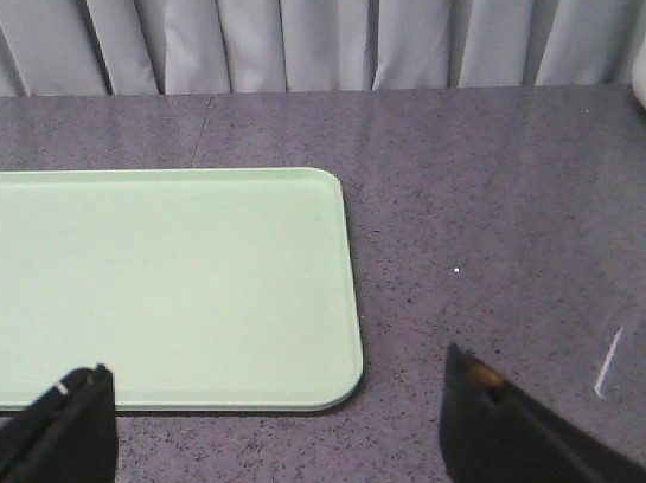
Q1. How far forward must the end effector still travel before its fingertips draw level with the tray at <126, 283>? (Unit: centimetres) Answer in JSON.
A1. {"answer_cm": 30.0}

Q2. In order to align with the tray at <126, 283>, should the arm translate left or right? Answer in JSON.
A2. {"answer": "left"}

